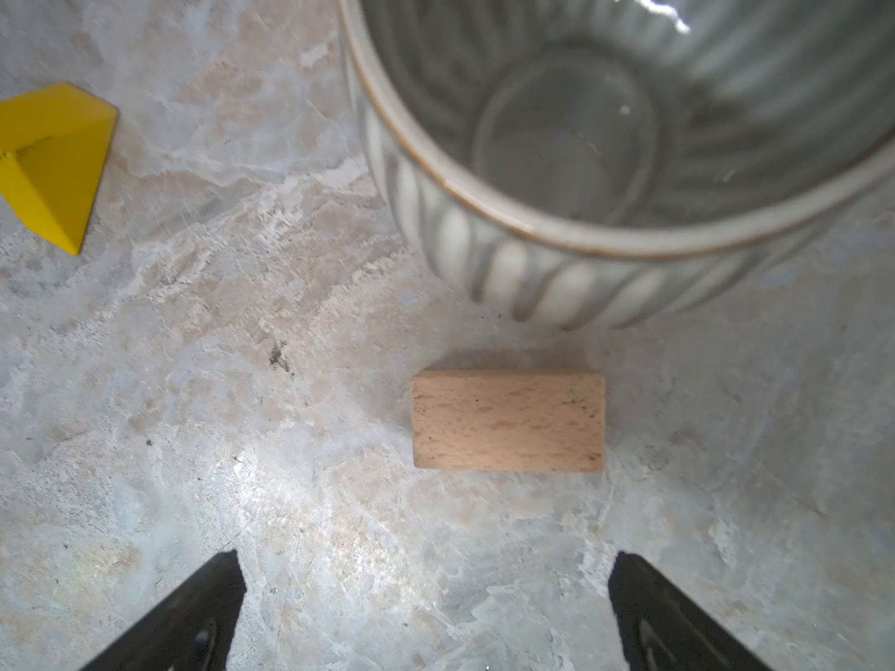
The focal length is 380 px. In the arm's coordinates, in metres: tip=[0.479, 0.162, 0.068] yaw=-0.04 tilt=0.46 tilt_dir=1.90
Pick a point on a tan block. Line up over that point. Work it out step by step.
Tan block: pixel (508, 420)
Where the gripper would land: (440, 501)
Offset right in the picture ~ 0.024 m
Offset up in the picture ~ 0.032 m
Picture right, in the arm's axes = (cos(yaw), sin(yaw)) = (cos(-0.04), sin(-0.04)) = (0.999, -0.040)
Picture up, in the arm's axes = (-sin(yaw), cos(yaw)) = (0.040, 0.999)
Move = offset right * picture right + offset up * picture up = 0.024 * (0.999, -0.040) + 0.032 * (0.040, 0.999) = (0.025, 0.031) m
Target = tip + move = (0.479, 0.162) + (0.025, 0.031) = (0.504, 0.193) m
Length of the move = sqrt(0.025**2 + 0.031**2) = 0.040 m
Lined up already (within 0.02 m)? 0.040 >= 0.02, so no
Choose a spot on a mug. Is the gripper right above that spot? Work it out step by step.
Mug: pixel (485, 255)
Where the gripper would land: (440, 501)
Offset right in the picture ~ 0.016 m
Offset up in the picture ~ 0.068 m
Picture right, in the arm's axes = (cos(yaw), sin(yaw)) = (cos(-0.04), sin(-0.04)) = (0.999, -0.040)
Picture up, in the arm's axes = (-sin(yaw), cos(yaw)) = (0.040, 0.999)
Move = offset right * picture right + offset up * picture up = 0.016 * (0.999, -0.040) + 0.068 * (0.040, 0.999) = (0.019, 0.067) m
Target = tip + move = (0.479, 0.162) + (0.019, 0.067) = (0.498, 0.229) m
Length of the move = sqrt(0.019**2 + 0.067**2) = 0.070 m
Lined up (within 0.02 m)? 0.070 >= 0.02, so no
